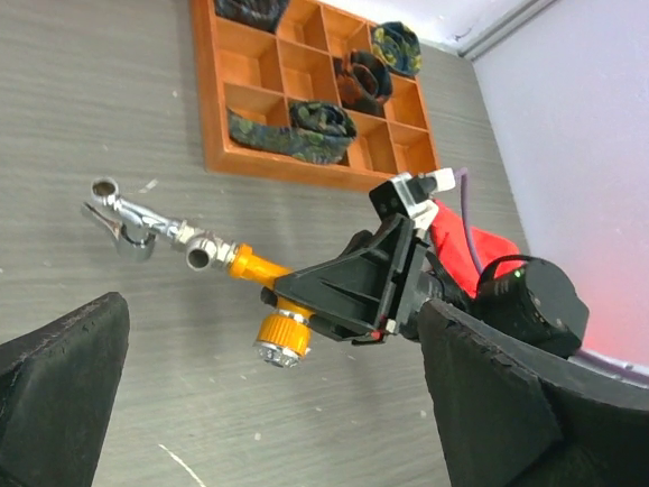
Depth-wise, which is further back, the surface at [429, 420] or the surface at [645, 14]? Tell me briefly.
Probably the surface at [645, 14].

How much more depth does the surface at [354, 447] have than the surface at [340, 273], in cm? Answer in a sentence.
The surface at [354, 447] sits 15.7 cm further back.

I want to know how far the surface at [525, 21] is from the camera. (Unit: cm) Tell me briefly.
90.8 cm.

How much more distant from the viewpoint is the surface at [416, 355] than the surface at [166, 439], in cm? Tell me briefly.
Around 21.8 cm deeper.

